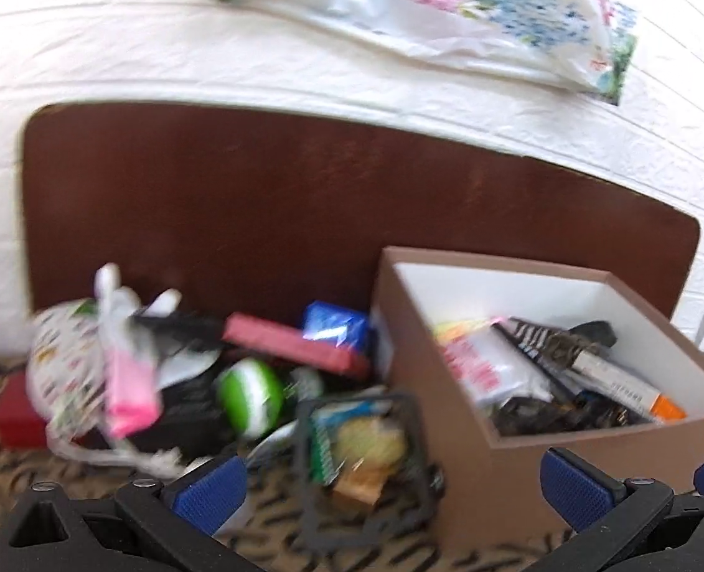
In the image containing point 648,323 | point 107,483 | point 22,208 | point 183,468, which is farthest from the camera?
point 648,323

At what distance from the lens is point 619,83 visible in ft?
1.43

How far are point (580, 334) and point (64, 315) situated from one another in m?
0.52

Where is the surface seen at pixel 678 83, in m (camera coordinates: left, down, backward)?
(-0.454, -0.312, -0.503)

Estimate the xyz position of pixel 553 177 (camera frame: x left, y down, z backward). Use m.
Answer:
(-0.222, -0.128, -0.480)

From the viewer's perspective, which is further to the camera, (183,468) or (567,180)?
(567,180)

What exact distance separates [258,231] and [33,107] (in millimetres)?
268

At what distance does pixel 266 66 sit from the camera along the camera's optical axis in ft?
1.30

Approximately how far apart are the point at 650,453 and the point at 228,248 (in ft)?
1.33

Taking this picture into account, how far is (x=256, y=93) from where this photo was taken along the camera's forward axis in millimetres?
406

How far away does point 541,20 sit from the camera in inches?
15.45

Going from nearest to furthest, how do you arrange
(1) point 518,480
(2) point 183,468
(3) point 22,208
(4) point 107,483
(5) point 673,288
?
1. (1) point 518,480
2. (4) point 107,483
3. (2) point 183,468
4. (3) point 22,208
5. (5) point 673,288

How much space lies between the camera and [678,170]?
56.5cm

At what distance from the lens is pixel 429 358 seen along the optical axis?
0.33 m

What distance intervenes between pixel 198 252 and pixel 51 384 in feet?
0.65

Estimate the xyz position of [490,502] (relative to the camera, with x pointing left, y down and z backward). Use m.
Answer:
(-0.085, 0.133, -0.256)

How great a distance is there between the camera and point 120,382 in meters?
0.29

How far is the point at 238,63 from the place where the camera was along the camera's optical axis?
38.9 cm

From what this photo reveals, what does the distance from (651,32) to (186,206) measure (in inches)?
24.10

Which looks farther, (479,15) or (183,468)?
(479,15)

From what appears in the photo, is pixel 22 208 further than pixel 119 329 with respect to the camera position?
Yes

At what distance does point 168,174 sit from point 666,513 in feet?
1.40

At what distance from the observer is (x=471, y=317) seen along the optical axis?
1.683ft
